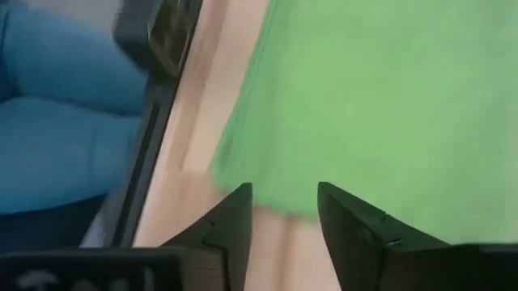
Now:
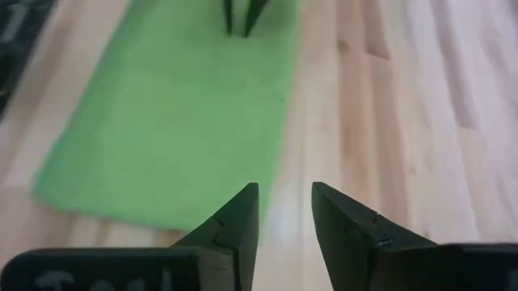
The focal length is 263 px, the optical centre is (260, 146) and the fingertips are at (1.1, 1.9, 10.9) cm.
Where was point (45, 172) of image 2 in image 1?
[223, 157]
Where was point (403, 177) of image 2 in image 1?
out of view
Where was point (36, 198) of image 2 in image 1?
[216, 184]
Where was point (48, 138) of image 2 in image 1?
[219, 118]
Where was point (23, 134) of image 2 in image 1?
[196, 114]
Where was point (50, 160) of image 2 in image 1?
[225, 143]
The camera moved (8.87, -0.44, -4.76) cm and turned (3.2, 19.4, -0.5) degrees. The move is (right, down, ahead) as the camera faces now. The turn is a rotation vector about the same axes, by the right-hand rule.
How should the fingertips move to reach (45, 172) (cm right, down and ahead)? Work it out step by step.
In image 1: (223, 157)
Lens distortion: small
Without the rotation = (223, 157) rotated by (-3.2, -19.4, 0.5) degrees = (123, 173)
Disparity in x = 123 - 45 = 78 px
Pixels from centre = 123 - 260 = -137 px
Depth = (focal length * move right - pixels from centre * move ahead) / disparity = (263 * 8.87 - (-137) * (-4.76)) / 78 = (2332.81 - 652.12) / 78 = 1680.69 / 78 = 21.5 cm
Right of the camera ≈ -17.8 cm
Down from the camera ≈ 2.2 cm
Offset = (right, down, depth) - fingertips = (-17.8, 2.2, 21.5) - (1.1, 1.9, 10.9) = (-18.9, 0.3, 10.6) cm
Between the fingers? no
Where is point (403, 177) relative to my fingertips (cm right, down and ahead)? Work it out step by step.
In image 1: out of view, so can't triangulate
Depth by eye ≈ 29.9 cm
Right of the camera = (x - centre x) * depth / focal length = (403 - 260) * 29.9 / 263 = 16.3 cm
Down from the camera = (y - centre y) * depth / focal length = (177 - 146) * 29.9 / 263 = 3.5 cm
Offset = (right, down, depth) - fingertips = (16.3, 3.5, 29.9) - (1.1, 1.9, 10.9) = (15.2, 1.6, 19.0) cm
Between the fingers? no
